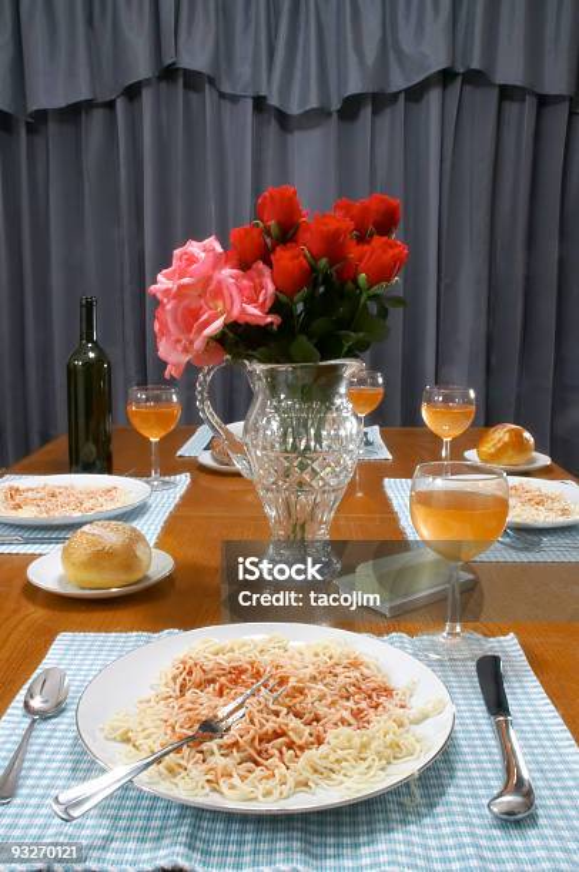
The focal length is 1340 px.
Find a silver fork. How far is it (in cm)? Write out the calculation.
Pixel: (127, 772)
Edges: (56, 812), (284, 687)
Size in pixels = √((284 − 56)² + (812 − 687)²) = 260 px
True size ≈ 18.1 cm
Depth = focal length × true size ÷ size in pixels = 1340 × 18.1 ÷ 260 = 93.3 cm
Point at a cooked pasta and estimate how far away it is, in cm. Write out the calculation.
Pixel: (281, 733)
Edges: (107, 724), (438, 710)
Size in pixels = √((438 − 107)² + (724 − 710)²) = 331 px
True size ≈ 25.2 cm
Depth = focal length × true size ÷ size in pixels = 1340 × 25.2 ÷ 331 = 102.0 cm
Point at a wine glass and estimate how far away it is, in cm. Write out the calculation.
Pixel: (457, 535)
Edges: (451, 658), (461, 463)
Size in pixels = √((461 − 451)² + (658 − 463)²) = 195 px
True size ≈ 17.9 cm
Depth = focal length × true size ÷ size in pixels = 1340 × 17.9 ÷ 195 = 123.0 cm
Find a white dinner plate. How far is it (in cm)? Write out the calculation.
Pixel: (166, 649)
Edges: (80, 703), (454, 717)
Size in pixels = √((454 − 80)² + (717 − 703)²) = 374 px
True size ≈ 30.3 cm
Depth = focal length × true size ÷ size in pixels = 1340 × 30.3 ÷ 374 = 108.6 cm
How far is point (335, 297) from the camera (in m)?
1.350
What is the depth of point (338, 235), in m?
1.302
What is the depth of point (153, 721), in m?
1.019
